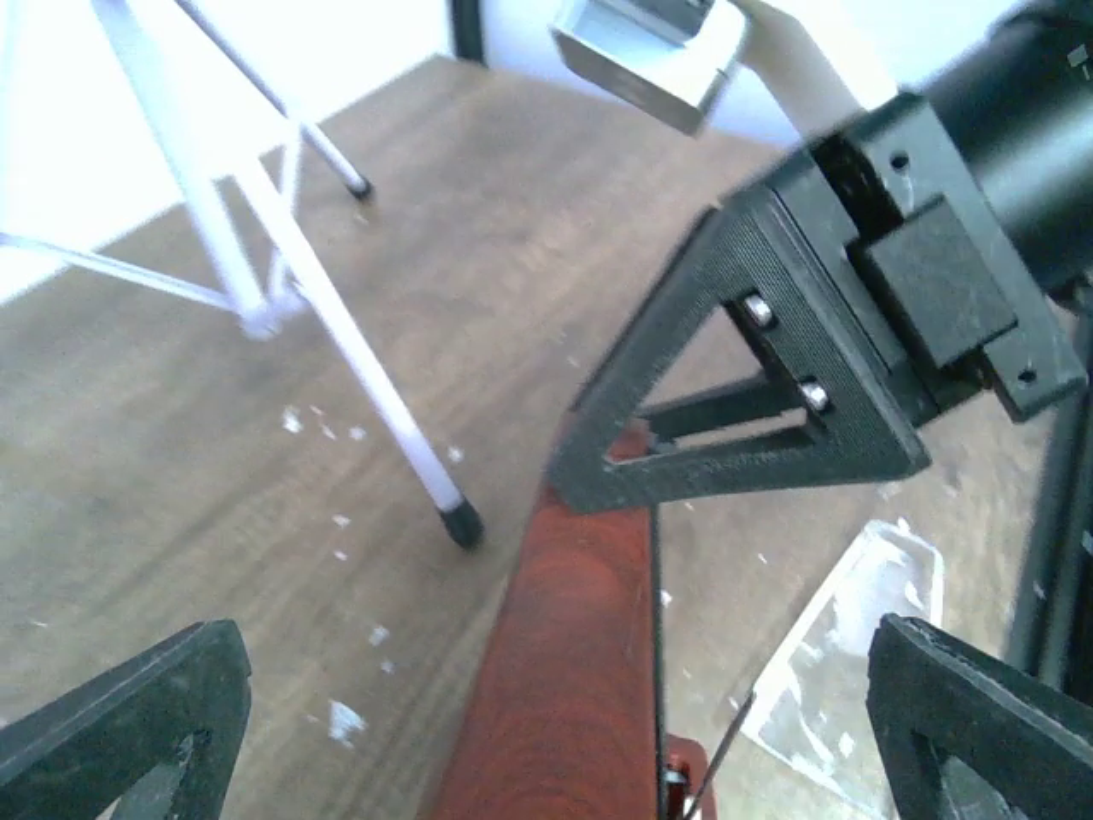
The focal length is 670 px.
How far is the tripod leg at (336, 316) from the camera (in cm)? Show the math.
Real size ≈ 21.4 cm
Edges: (244, 164), (475, 542)
Size in pixels = √((475 - 244)² + (542 - 164)²) = 443 px
Distance = focal length × real size / size in pixels = 670 × 21.4 / 443 = 32.4 cm
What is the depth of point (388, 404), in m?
0.334
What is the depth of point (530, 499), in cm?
39.3
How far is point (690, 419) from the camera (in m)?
0.203
